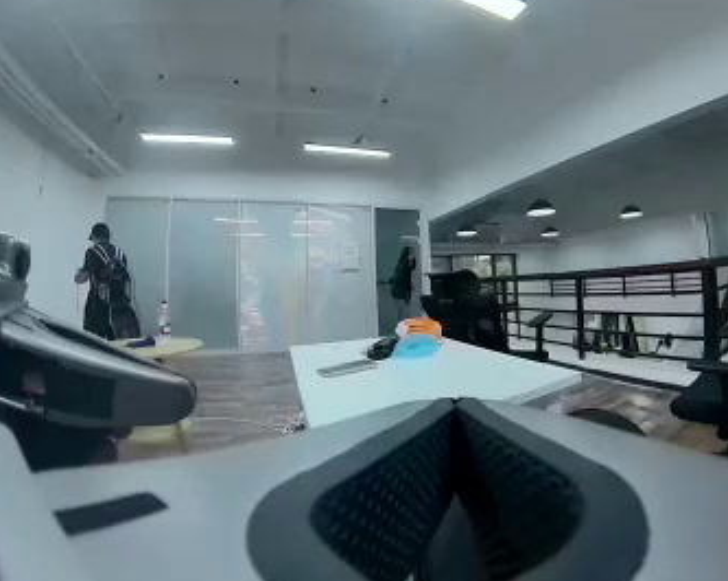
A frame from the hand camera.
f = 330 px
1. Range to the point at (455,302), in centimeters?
171
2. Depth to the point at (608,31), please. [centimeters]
196
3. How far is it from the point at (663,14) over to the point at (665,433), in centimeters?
329
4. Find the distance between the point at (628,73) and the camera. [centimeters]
192
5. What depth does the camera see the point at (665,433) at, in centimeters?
138
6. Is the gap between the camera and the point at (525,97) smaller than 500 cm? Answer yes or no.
yes
